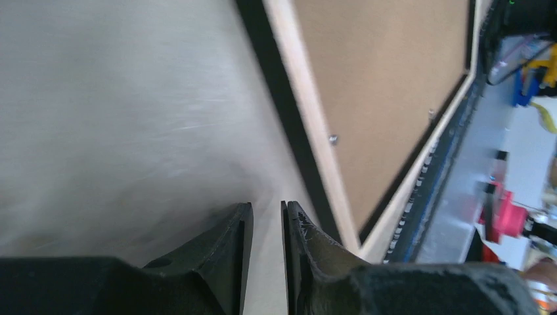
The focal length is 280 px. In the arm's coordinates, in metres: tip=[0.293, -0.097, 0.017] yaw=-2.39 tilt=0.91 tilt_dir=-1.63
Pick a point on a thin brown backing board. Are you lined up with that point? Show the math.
Thin brown backing board: pixel (385, 46)
Where the gripper would land if lowered vertically: (256, 202)
Error right in the picture ~ 0.124 m
Error up in the picture ~ 0.093 m
Picture right, in the arm's axes = (cos(yaw), sin(yaw)) = (cos(-2.39), sin(-2.39)) = (-0.731, -0.683)
Picture up, in the arm's axes = (-sin(yaw), cos(yaw)) = (0.683, -0.731)
Move = error right * picture right + error up * picture up = 0.124 * (-0.731, -0.683) + 0.093 * (0.683, -0.731) = (-0.027, -0.153) m
Goal = tip + move = (0.293, -0.097) + (-0.027, -0.153) = (0.266, -0.250) m
Length of the move = sqrt((-0.027)**2 + (-0.153)**2) = 0.155 m
Lined up (within 0.02 m)? 0.155 >= 0.02, so no
